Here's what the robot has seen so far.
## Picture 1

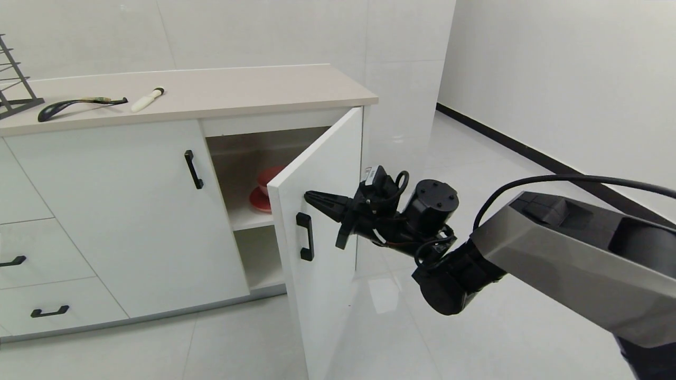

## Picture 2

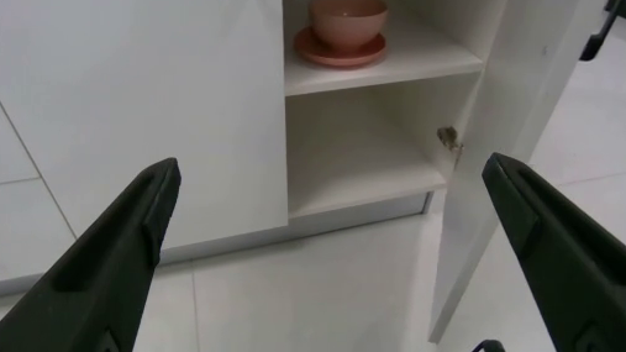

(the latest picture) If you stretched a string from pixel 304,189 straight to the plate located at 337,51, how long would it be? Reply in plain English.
A straight line from pixel 304,189 to the plate located at 337,51 would be 29.8 cm long.
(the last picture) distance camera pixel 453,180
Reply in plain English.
The estimated depth of pixel 453,180 from the camera is 82.8 cm.
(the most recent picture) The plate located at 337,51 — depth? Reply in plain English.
From the look of it, the plate located at 337,51 is 71.9 cm from the camera.
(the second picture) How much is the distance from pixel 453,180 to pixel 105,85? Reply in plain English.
The vector from pixel 453,180 to pixel 105,85 has a length of 65.0 cm.
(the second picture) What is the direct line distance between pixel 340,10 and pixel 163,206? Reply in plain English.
The straight-line distance between pixel 340,10 and pixel 163,206 is 74.8 cm.
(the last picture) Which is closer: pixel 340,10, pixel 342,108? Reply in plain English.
In the depth comparison of pixel 340,10 and pixel 342,108, the closer one is pixel 340,10.
